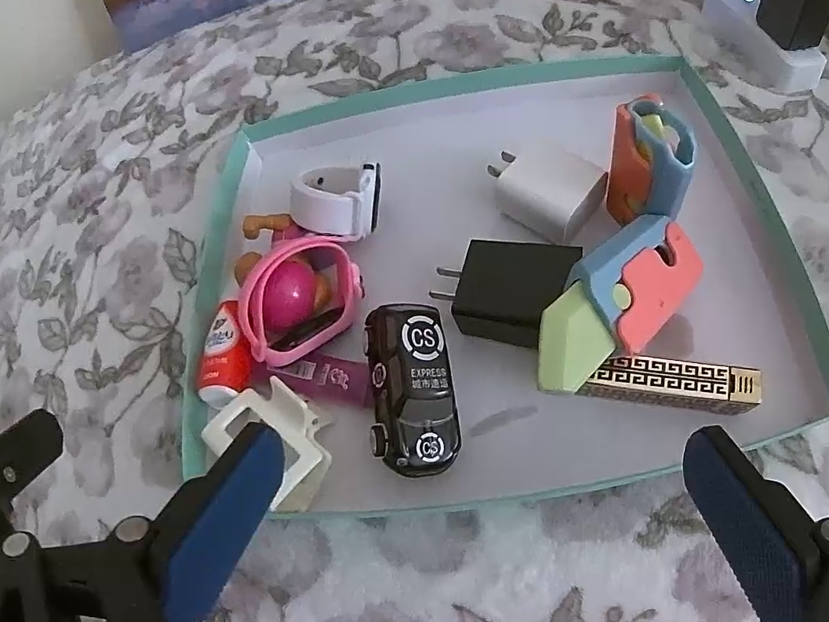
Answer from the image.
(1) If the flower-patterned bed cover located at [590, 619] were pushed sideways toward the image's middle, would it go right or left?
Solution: Left.
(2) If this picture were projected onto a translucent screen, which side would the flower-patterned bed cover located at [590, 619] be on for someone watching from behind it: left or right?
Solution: Left.
